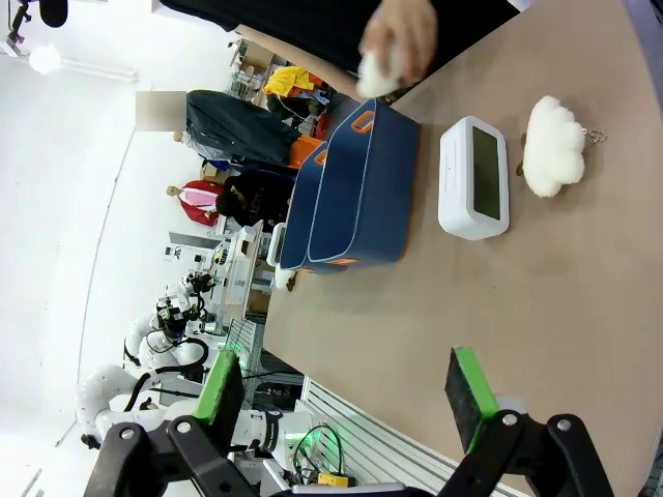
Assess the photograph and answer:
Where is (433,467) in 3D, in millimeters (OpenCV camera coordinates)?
(186, 388, 595)

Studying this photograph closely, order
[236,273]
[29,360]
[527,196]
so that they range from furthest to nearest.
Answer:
1. [29,360]
2. [236,273]
3. [527,196]

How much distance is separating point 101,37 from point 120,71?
2.530 ft

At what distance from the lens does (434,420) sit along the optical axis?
0.429 meters

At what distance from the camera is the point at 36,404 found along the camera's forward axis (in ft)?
12.461

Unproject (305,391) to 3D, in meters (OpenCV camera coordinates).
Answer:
(-0.092, 0.460, 1.210)

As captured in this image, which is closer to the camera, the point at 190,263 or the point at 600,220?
the point at 600,220

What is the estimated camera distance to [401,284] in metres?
0.574

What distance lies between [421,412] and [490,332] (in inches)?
6.01

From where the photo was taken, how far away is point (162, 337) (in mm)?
1238

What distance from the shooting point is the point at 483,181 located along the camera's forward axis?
385 mm

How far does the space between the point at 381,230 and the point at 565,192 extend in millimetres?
286

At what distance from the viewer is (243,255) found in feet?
7.364

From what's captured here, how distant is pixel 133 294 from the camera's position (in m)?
4.811

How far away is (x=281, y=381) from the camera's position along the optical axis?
7.733ft

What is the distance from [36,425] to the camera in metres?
3.523

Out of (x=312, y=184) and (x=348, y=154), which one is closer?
(x=348, y=154)

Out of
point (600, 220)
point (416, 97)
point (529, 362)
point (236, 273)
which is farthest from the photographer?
point (236, 273)

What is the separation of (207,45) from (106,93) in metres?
1.932

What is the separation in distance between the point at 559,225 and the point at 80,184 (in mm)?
5831

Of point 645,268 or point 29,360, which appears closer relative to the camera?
point 645,268

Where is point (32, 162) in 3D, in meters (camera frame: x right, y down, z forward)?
(-4.432, -1.388, 4.150)

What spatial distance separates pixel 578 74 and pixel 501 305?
0.277 meters
